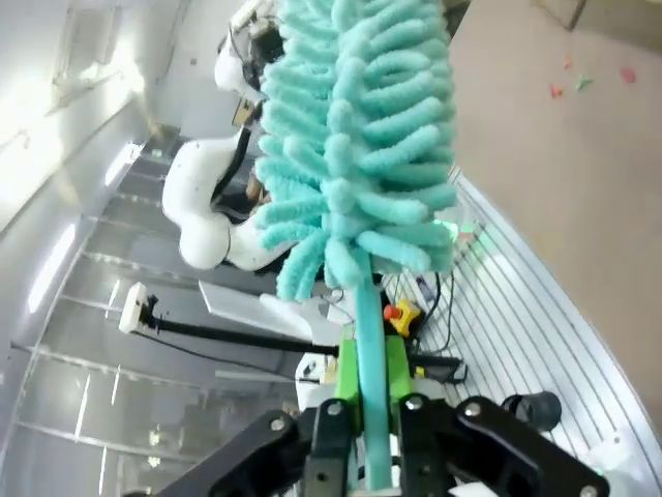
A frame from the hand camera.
the spot at pixel (12,133) z distance from camera (meters) = 1.59
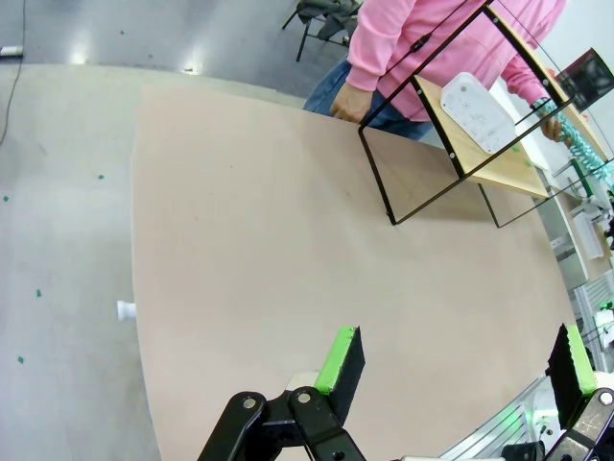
the spot at pixel (278,228) z distance from camera (meters) = 0.54
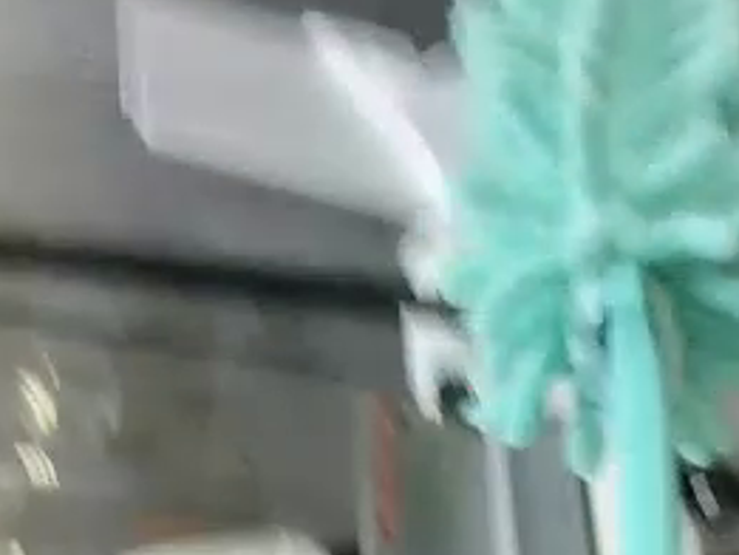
the spot at pixel (202,225) z distance from camera (meters) = 3.32
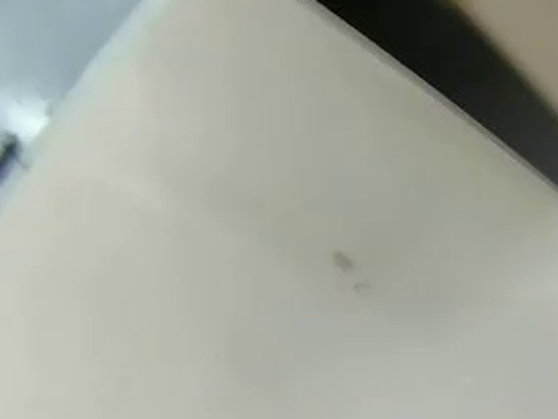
the spot at pixel (64,407) z distance from camera (meters) = 0.26
